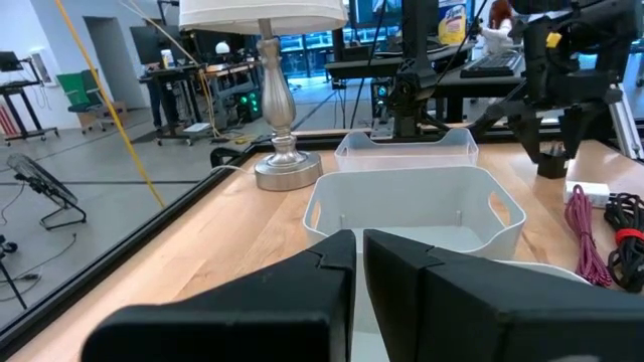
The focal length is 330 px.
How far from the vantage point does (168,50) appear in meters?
4.076

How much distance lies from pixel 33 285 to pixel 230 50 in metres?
3.226

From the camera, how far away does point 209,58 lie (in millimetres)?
4016

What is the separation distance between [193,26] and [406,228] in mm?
418

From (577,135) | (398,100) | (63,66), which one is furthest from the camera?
(63,66)

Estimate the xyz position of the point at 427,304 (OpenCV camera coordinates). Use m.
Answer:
(0.019, 0.023, 0.061)

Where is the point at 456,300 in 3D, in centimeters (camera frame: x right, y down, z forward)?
(2.1, 1.9, 5.2)

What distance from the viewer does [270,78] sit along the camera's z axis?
559 millimetres

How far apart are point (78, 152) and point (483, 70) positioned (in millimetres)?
5207

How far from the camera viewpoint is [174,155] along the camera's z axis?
3.797 m

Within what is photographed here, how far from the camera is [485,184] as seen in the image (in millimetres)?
364

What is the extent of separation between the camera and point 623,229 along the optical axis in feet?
1.105

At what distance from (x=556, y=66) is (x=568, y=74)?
27 mm

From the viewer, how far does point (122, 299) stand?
1.188 ft

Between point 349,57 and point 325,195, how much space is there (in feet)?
3.786

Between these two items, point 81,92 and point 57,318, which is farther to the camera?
point 81,92

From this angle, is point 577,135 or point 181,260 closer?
point 181,260

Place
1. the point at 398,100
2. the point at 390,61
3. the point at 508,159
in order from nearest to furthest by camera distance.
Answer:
1. the point at 508,159
2. the point at 398,100
3. the point at 390,61

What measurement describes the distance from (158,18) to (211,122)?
1.544 metres

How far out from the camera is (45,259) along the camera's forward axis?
2140 mm

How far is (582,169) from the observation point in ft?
1.706

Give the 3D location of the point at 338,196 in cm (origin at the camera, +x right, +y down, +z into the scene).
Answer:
(1.8, 1.6, 42.7)

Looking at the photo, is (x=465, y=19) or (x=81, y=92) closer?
(x=465, y=19)
